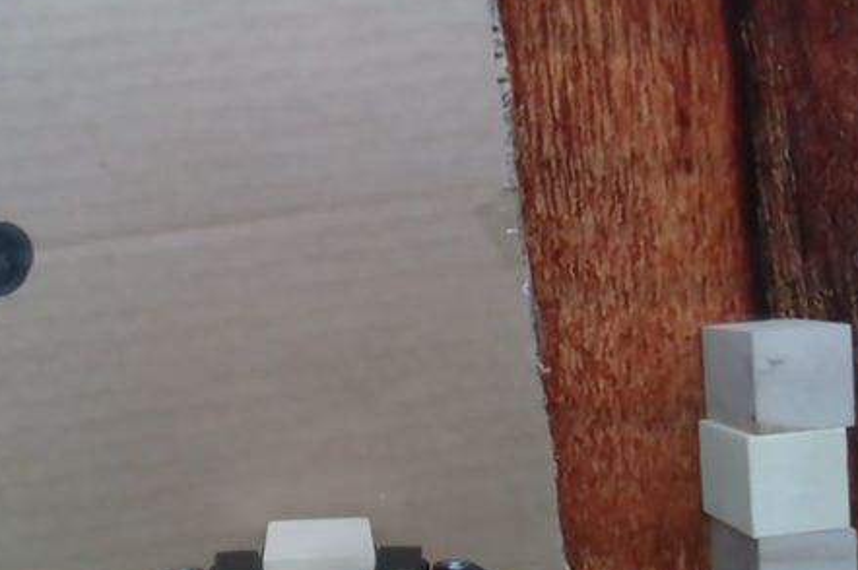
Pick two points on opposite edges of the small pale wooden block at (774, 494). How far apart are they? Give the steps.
Physical size ≈ 2.9 cm
Edge pixels: (773, 434), (776, 533)
Size in the image = √((776 - 773)² + (533 - 434)²) = 99 px
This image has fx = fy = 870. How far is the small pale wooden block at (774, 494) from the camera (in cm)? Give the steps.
Depth = focal length × physical size / size in the image = 870 × 2.9 / 99 = 25.5 cm
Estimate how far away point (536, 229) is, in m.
0.275
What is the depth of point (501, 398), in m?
0.270
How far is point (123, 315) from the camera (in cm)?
25.9
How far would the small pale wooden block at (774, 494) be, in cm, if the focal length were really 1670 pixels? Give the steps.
Depth = focal length × physical size / size in the image = 1670 × 2.9 / 99 = 48.9 cm
